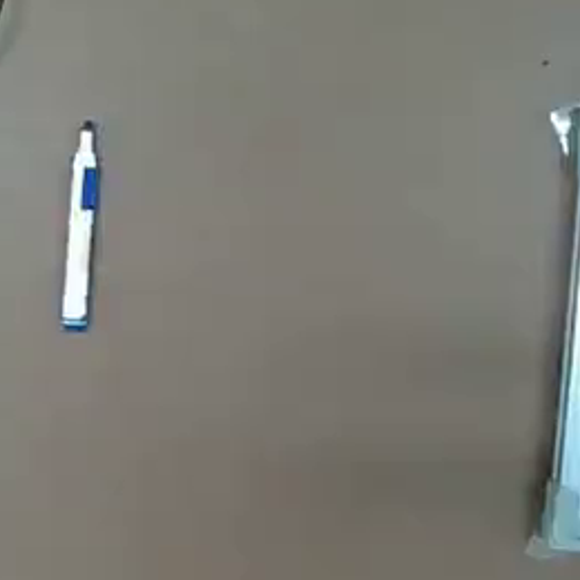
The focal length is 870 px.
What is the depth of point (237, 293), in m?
0.576
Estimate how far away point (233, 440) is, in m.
0.587
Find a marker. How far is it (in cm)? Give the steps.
Position in the image: (83, 168)
Endpoints: (73, 331), (89, 124)
Size in the image = sqrt((89 - 73)^2 + (331 - 124)^2) = 208 px
Physical size: about 13.5 cm
Depth = focal length * physical size / size in the image = 870 * 13.5 / 208 = 56.5 cm
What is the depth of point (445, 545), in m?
0.594
